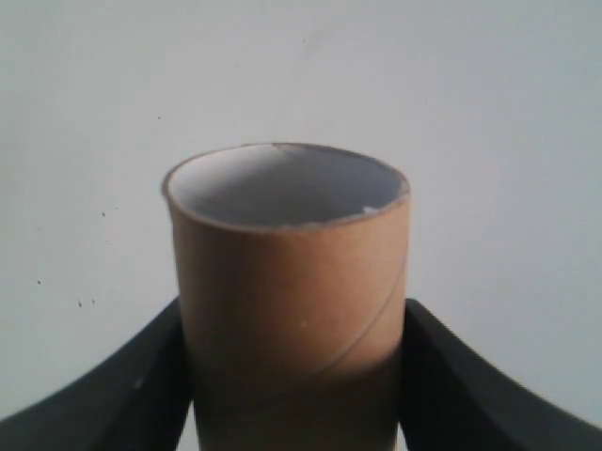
The brown cardboard tube near 287,302 sits three inches from the camera.
Between the spot at 204,308 and the spot at 100,92, the one that comes first in depth is the spot at 204,308.
From the lens, the spot at 559,417 is about three inches away.
Depth-wise, of the spot at 308,415 and the spot at 274,38, the nearer is the spot at 308,415.
Measured from the camera, the spot at 293,254 is three inches away.
Measured point to point, the brown cardboard tube near 287,302 and the spot at 274,38 are twenty inches apart.
The spot at 401,89 appears at a camera distance of twenty-one inches.
